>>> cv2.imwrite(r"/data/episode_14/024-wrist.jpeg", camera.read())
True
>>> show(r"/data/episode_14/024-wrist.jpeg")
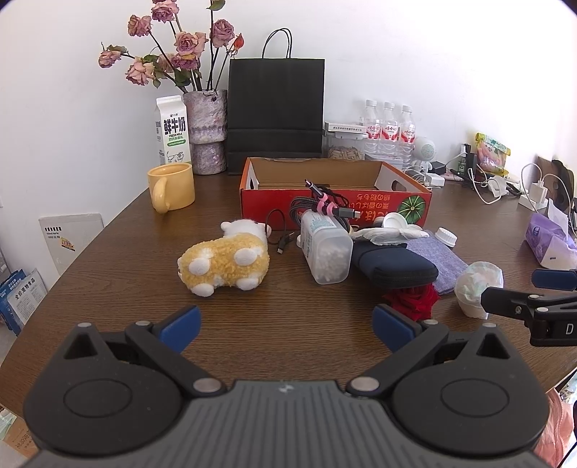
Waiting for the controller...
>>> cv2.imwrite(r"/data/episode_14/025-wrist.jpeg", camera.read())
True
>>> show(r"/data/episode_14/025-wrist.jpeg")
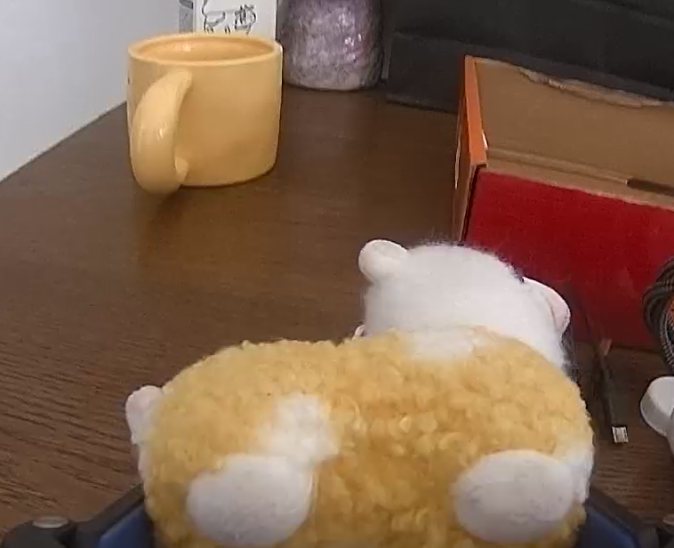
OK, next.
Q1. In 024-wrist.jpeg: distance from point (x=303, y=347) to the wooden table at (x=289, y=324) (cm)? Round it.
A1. ~3 cm

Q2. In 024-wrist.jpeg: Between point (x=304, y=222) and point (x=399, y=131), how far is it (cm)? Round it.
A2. ~62 cm

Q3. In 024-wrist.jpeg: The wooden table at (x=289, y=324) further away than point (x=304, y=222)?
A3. no

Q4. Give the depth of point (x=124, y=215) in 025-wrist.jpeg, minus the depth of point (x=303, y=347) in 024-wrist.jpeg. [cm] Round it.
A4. 12 cm

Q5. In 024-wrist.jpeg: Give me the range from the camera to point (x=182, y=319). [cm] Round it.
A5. ~11 cm

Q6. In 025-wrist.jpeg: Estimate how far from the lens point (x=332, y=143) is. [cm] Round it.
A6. ~48 cm

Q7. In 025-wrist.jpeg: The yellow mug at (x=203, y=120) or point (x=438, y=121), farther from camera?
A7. point (x=438, y=121)

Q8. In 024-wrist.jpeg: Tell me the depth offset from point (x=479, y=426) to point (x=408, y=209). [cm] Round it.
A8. ~40 cm

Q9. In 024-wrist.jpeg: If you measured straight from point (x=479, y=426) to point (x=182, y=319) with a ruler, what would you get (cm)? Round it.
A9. ~12 cm

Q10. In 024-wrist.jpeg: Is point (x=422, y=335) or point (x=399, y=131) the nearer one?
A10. point (x=422, y=335)

